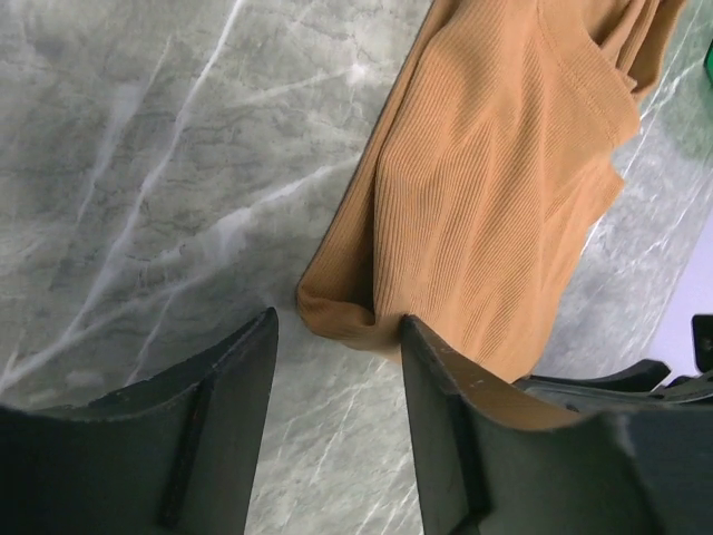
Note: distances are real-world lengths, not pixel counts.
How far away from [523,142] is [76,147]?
6.24 inches

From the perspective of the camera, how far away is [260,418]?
4.88 inches

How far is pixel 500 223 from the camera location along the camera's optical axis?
18.8 centimetres

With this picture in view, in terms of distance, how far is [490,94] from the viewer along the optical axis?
15.7cm

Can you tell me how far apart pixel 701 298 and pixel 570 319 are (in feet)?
1.368

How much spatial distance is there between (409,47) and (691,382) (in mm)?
241

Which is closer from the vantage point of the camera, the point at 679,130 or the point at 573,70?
the point at 573,70

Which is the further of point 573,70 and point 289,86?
point 573,70

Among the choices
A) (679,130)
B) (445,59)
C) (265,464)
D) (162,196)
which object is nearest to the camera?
(162,196)

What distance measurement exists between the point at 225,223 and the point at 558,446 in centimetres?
11.0

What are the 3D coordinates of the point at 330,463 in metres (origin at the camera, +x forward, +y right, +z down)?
(0.205, -0.012, 0.091)

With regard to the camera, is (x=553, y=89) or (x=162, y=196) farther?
(x=553, y=89)

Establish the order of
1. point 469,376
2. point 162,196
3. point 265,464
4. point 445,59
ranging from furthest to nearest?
point 265,464 → point 445,59 → point 162,196 → point 469,376

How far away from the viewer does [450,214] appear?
0.562 ft

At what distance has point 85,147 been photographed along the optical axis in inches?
3.94

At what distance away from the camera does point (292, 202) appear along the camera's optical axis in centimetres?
14.3

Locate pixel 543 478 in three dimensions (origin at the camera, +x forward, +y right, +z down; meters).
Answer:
(0.045, 0.019, 0.022)

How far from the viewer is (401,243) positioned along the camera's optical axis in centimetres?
15.5

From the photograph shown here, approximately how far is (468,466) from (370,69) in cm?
12.7

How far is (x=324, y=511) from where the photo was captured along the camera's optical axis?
0.710 ft

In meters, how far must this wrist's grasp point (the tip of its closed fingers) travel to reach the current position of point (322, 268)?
0.021

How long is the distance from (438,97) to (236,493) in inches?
5.40

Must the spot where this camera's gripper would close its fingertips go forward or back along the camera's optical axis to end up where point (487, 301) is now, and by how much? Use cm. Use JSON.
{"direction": "forward", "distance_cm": 5.4}

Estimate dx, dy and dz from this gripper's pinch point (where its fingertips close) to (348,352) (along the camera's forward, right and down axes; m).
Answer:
(0.037, 0.003, 0.018)

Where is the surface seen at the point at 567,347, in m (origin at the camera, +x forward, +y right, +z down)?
(0.381, 0.187, 0.067)

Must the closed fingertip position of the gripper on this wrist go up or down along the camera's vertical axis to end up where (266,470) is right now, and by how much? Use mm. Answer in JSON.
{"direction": "down", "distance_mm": 65}

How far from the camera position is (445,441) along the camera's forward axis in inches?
2.96
